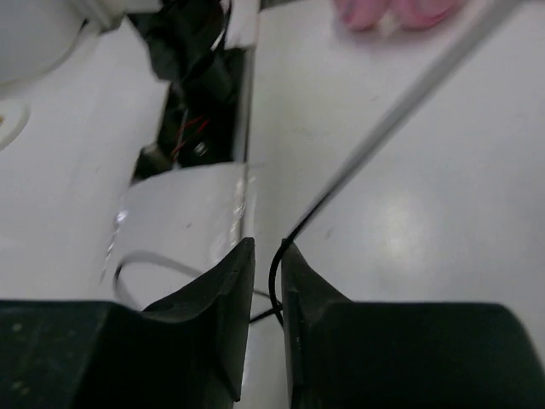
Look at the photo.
lens-to-surface at (421, 150) distance	32.1 cm
front-most of the surface at (475, 233), the surface at (25, 208)	the surface at (475, 233)
farther from camera (the surface at (241, 33) vs the surface at (31, 225))	the surface at (241, 33)
